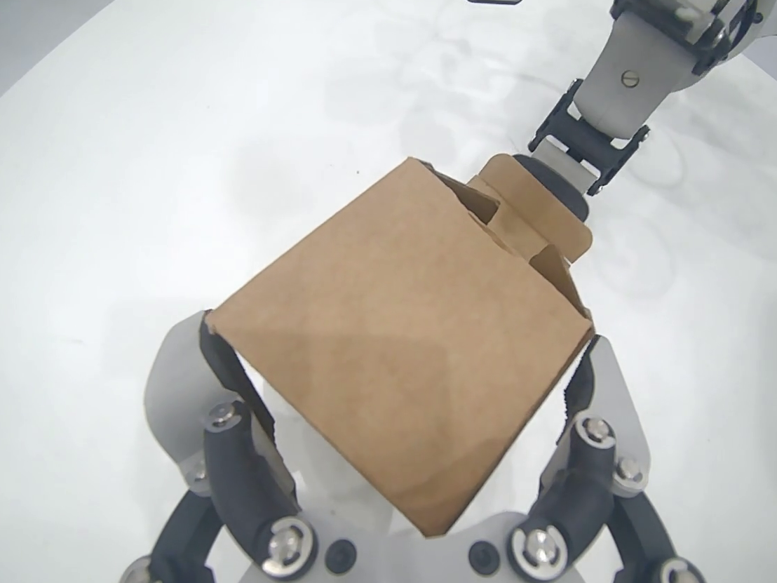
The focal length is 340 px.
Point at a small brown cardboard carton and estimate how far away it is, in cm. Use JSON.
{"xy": [419, 326], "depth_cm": 9.6}
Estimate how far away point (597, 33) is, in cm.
28.6
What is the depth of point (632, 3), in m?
0.118
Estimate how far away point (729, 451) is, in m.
0.195
